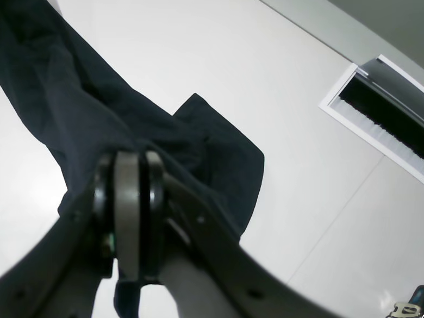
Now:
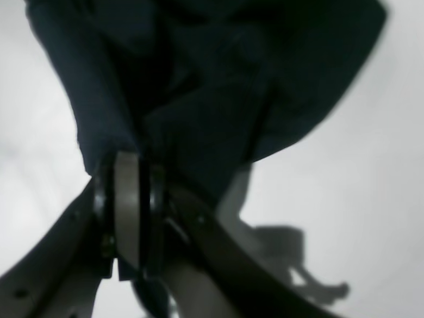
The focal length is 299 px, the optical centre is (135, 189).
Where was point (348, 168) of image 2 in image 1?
hidden
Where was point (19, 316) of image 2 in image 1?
on the gripper
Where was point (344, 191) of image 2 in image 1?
hidden
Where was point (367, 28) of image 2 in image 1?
[215, 147]
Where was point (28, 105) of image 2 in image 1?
out of view
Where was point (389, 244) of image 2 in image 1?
hidden
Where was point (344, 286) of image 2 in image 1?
out of view
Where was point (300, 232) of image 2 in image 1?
hidden
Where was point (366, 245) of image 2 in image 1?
hidden
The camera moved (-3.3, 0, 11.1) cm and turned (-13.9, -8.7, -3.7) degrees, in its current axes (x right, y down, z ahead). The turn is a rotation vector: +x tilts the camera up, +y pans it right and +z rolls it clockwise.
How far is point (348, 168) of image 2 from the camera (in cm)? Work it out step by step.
Same point in image 1: hidden, so can't triangulate
Estimated depth ~ 30.1 cm
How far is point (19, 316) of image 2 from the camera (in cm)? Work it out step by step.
Same point in image 1: it moves with the camera, so can't triangulate
Estimated depth ~ 5.2 cm
